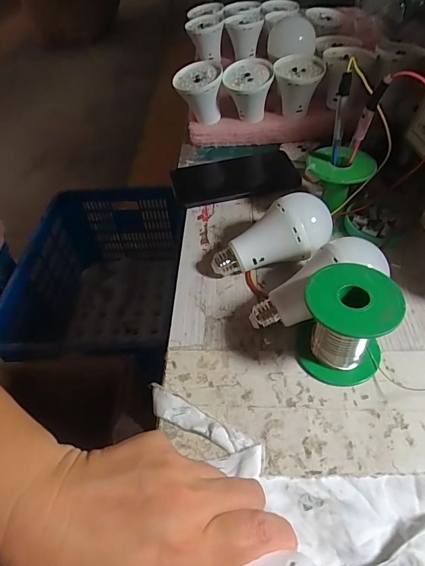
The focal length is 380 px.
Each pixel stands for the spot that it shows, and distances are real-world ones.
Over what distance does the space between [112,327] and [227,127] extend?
0.790 metres

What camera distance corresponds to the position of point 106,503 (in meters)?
0.180

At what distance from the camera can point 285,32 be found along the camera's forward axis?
543 millimetres

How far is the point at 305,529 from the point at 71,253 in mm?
1309

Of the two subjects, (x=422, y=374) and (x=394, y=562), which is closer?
(x=394, y=562)

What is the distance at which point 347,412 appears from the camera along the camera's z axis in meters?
0.290

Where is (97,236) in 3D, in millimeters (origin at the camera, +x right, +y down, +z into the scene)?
(-417, -170, 1387)

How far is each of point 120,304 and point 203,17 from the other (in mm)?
876

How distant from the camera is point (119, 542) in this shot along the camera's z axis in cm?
17.0

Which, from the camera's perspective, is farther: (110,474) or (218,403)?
(218,403)

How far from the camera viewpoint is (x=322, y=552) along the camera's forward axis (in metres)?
0.229

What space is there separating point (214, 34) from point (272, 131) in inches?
10.30

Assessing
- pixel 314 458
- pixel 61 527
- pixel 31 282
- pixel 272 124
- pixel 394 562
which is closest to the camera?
pixel 61 527

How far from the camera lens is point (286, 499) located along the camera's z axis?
0.814 ft

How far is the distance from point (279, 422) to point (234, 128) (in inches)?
16.44

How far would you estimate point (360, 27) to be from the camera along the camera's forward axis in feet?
2.665

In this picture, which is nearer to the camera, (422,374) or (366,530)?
(366,530)

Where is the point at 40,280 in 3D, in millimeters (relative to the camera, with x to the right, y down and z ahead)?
(-490, -7, 1087)

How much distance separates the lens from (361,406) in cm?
29.2

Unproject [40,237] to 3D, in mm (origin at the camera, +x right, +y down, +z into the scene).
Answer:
(-523, -138, 1161)

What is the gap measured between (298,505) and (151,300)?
43.49 inches

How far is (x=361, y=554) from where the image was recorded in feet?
0.733

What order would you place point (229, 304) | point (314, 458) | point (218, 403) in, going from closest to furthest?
point (314, 458) → point (218, 403) → point (229, 304)
